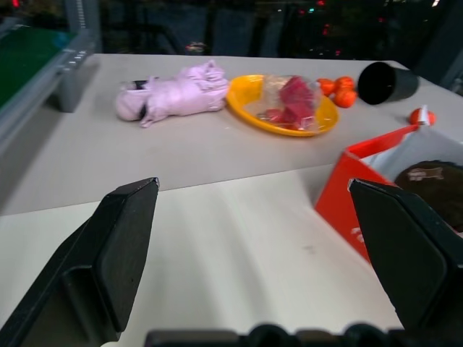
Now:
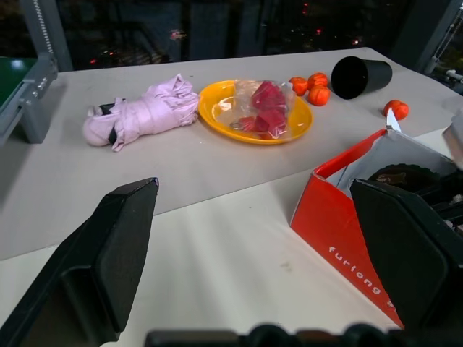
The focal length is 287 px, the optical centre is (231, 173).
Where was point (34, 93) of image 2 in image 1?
[72, 63]
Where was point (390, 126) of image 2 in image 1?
[422, 122]
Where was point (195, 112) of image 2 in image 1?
[224, 99]
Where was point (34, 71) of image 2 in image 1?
[74, 43]
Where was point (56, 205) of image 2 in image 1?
[84, 169]
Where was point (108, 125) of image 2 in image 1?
[141, 99]
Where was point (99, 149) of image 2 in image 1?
[128, 123]
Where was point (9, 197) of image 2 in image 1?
[39, 157]
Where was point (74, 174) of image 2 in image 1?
[103, 143]
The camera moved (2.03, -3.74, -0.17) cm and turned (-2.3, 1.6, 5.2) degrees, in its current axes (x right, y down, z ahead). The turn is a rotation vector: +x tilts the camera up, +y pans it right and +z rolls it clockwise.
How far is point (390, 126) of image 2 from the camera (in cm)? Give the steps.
Match in image 1: (422, 122)
Lens distortion: small
With the camera's turn undone = (422, 122) rotated by (2.3, -1.6, -5.2) degrees = (406, 94)
Shift in y = 94 - 126 = -32 px
Pixels from centre = 94 - 173 = -79 px
Depth = (focal length * move down - pixels from centre * move ahead) / shift = (287 * (-3.74) - (-79) * (-0.17)) / (-32) = (-1073.38 - 13.43) / (-32) = -1086.81 / (-32) = 34.0 cm
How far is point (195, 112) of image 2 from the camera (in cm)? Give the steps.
Match in image 1: (224, 99)
Lens distortion: small
With the camera's turn undone = (224, 99) rotated by (2.3, -1.6, -5.2) degrees = (209, 88)
Shift in y = 88 - 112 = -24 px
Pixels from centre = 88 - 173 = -85 px
Depth = (focal length * move down - pixels from centre * move ahead) / shift = (287 * (-3.74) - (-85) * (-0.17)) / (-24) = (-1073.38 - 14.45) / (-24) = -1087.83 / (-24) = 45.3 cm
